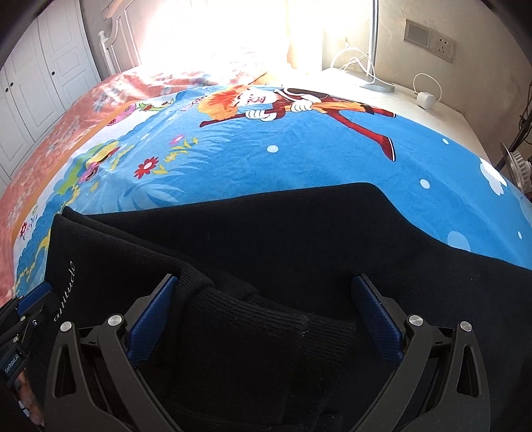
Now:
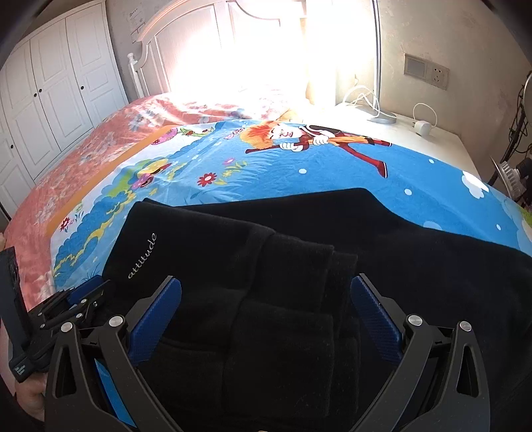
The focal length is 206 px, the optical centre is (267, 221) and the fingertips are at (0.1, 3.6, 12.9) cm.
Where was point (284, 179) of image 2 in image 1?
[244, 162]
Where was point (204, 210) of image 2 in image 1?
[122, 223]
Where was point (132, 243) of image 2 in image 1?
[57, 270]
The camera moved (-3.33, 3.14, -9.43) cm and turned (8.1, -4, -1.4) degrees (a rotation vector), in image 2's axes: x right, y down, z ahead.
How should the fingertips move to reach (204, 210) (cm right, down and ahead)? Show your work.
In image 1: (122, 223)
Lens distortion: too large to triangulate
Depth: about 23.9 cm
Right of the camera: about -7.6 cm
Down from the camera: about -1.2 cm
Offset = (right, down, depth) - fingertips = (-7.6, -1.2, 23.9) - (0.1, 3.6, 12.9) = (-7.7, -4.8, 11.0) cm
Would closing now pinch that exact spot? no
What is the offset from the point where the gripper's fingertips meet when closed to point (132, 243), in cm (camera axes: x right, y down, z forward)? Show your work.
In image 1: (57, 270)
Lens distortion: too large to triangulate
Depth: about 21.1 cm
Right of the camera: about -16.6 cm
Down from the camera: about 2.8 cm
Offset = (right, down, depth) - fingertips = (-16.6, 2.8, 21.1) - (0.1, 3.6, 12.9) = (-16.7, -0.8, 8.2) cm
Would closing now pinch that exact spot? no
